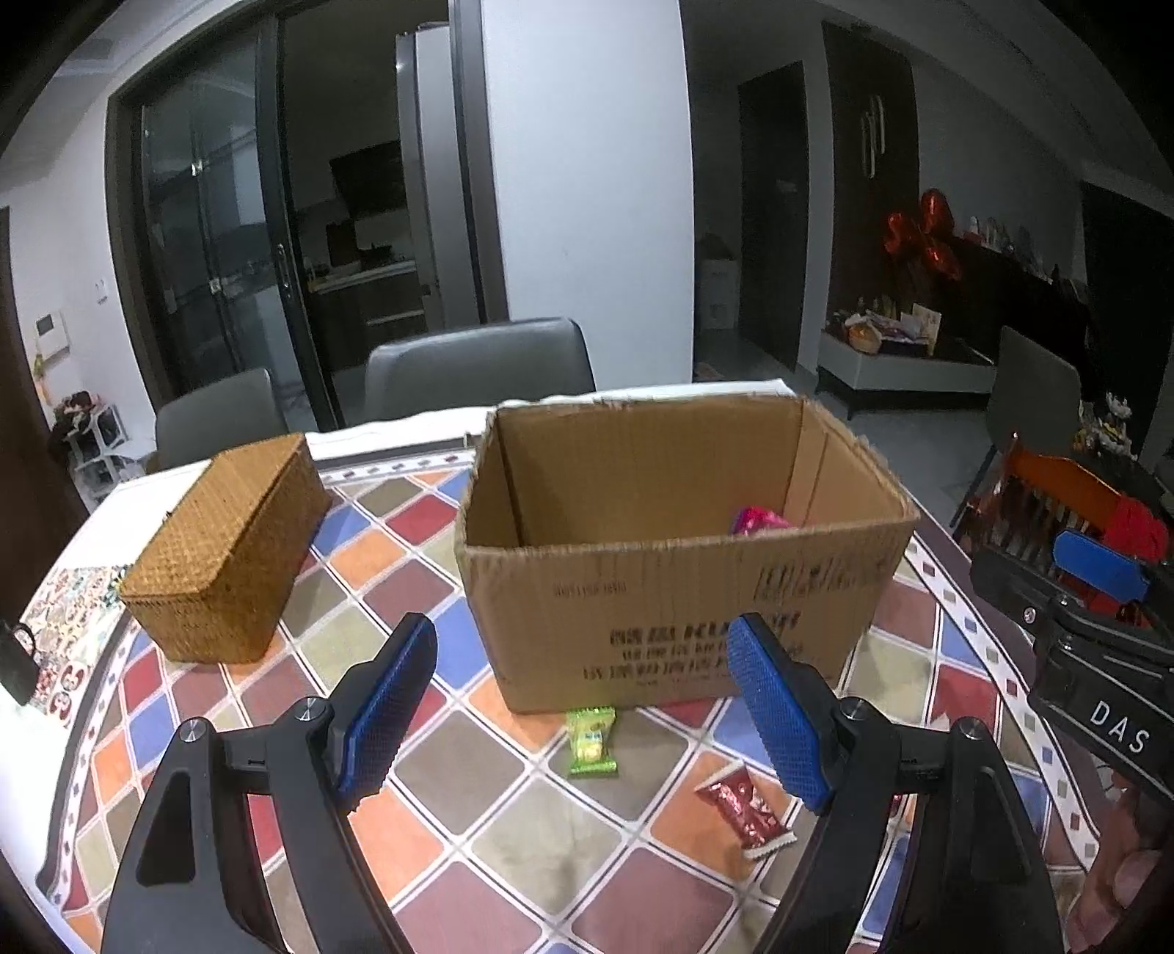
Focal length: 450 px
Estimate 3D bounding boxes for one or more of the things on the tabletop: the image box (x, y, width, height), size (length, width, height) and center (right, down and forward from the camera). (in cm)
red candy packet: [695, 761, 102, 98], [6.5, 3.1, 1.9], [9.1, 18.8, 19.1] cm
green candy packet: [566, 707, 52, 69], [4.4, 2.8, 1.6], [0.4, 16.2, 24.3] cm

